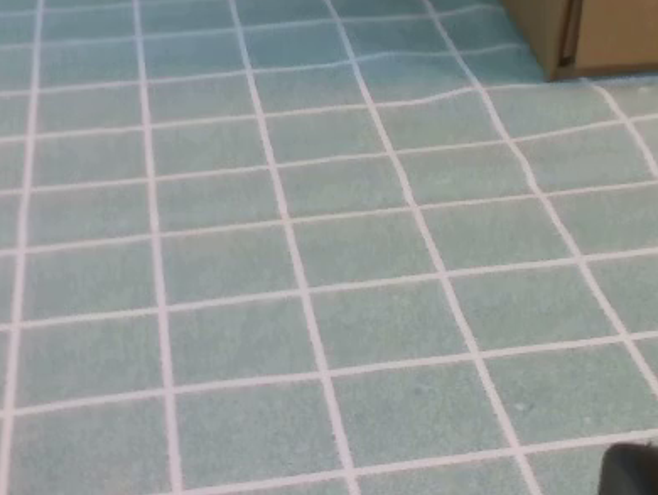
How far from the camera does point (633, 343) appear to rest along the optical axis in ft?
1.052

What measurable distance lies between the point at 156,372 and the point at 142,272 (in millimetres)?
50

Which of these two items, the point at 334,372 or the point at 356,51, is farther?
the point at 356,51

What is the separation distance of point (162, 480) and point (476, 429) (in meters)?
0.090

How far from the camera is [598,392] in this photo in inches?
11.96

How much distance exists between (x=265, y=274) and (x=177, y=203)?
0.177 ft

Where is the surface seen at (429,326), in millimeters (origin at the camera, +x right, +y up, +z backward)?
(32, -25, -326)

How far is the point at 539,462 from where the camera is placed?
0.925ft

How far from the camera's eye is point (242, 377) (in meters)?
0.308

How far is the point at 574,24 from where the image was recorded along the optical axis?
433 millimetres

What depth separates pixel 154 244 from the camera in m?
0.360

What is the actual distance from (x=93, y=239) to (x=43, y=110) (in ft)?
0.319

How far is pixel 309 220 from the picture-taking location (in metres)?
0.372

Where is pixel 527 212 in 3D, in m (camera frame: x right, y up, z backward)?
(0.072, 0.013, -0.376)

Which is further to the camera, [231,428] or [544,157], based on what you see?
[544,157]

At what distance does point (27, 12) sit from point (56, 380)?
0.262 metres

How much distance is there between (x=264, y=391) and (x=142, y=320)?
5.2 centimetres

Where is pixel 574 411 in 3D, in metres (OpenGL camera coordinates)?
(0.071, -0.047, -0.297)

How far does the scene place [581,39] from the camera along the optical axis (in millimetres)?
436

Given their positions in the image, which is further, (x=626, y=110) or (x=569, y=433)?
(x=626, y=110)

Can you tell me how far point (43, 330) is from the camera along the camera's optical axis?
0.324 metres
